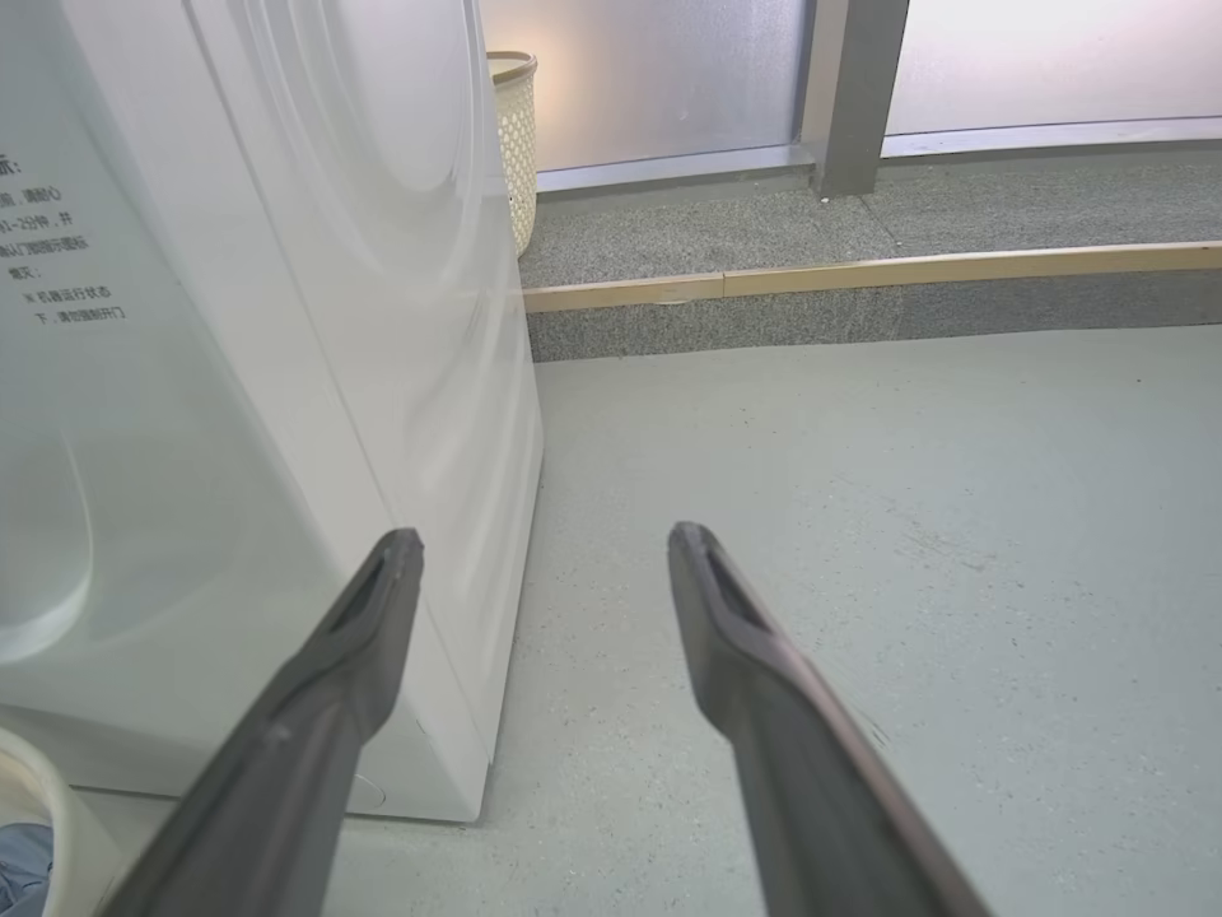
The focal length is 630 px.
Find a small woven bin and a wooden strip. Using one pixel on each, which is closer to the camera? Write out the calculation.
Small woven bin: pixel (511, 61), depth ≈ 76.1 cm
Wooden strip: pixel (685, 288), depth ≈ 85.6 cm
Comparison: 76.1 < 85.6
Answer: small woven bin
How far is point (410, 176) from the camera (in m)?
0.338
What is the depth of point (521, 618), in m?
0.603
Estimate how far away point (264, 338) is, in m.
0.205
